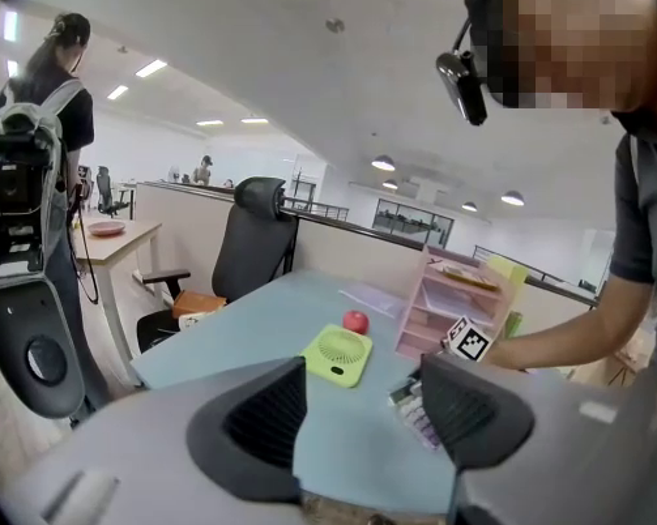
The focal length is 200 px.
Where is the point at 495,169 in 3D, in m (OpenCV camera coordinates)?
(3.975, -2.347, 3.476)

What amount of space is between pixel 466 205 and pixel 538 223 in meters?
2.445

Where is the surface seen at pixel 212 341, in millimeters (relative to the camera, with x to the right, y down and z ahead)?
(-274, 180, 421)

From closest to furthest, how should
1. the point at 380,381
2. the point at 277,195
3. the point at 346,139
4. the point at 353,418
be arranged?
the point at 353,418 → the point at 380,381 → the point at 277,195 → the point at 346,139

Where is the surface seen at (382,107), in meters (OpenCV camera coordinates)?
(0.946, -3.093, 3.216)

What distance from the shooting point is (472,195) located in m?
5.355

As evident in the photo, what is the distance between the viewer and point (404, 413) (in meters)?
0.303

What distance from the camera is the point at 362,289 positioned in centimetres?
87.2

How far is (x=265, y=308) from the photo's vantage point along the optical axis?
1.955 feet

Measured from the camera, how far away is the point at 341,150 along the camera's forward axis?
192.88 inches

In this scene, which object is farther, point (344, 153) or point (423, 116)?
point (344, 153)

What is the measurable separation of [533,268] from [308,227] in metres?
5.633

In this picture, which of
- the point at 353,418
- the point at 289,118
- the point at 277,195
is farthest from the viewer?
the point at 289,118

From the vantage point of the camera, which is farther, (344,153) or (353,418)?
(344,153)

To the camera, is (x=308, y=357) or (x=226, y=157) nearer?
(x=308, y=357)

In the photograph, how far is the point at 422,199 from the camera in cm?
591.6

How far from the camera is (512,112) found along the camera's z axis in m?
1.759

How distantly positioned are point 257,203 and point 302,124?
10.420 ft

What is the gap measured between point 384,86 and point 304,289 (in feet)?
12.195

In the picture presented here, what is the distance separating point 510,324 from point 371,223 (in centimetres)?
686.6

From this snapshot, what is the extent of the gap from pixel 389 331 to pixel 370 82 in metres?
3.885

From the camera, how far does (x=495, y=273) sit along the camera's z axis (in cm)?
44.9

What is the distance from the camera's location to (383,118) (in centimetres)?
355.6
